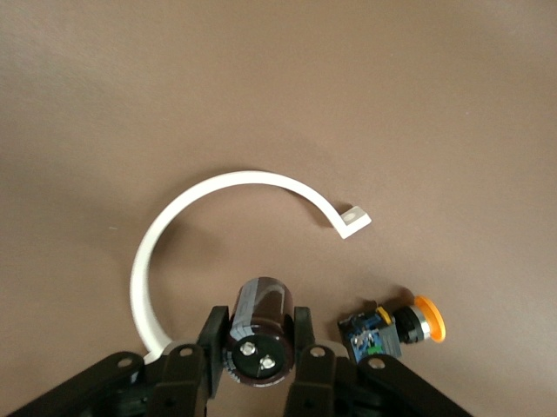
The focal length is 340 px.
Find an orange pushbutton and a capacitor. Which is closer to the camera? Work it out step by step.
Orange pushbutton: pixel (409, 323), depth ≈ 26.1 cm
Capacitor: pixel (262, 328), depth ≈ 12.9 cm
Comparison: 12.9 < 26.1
Closer to the camera: capacitor
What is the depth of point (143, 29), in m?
0.216
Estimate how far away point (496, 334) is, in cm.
31.3
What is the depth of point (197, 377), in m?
0.102
